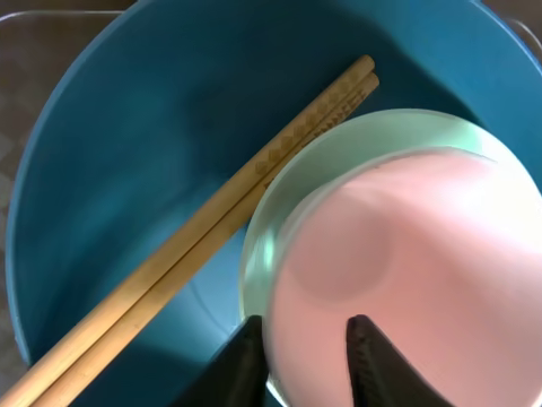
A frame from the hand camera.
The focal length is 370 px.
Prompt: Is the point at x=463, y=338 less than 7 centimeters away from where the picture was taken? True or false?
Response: false

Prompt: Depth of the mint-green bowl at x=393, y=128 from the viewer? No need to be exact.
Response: approximately 12 centimeters

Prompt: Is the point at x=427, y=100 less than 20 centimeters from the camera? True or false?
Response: true

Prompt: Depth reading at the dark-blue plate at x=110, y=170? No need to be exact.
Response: approximately 14 centimeters

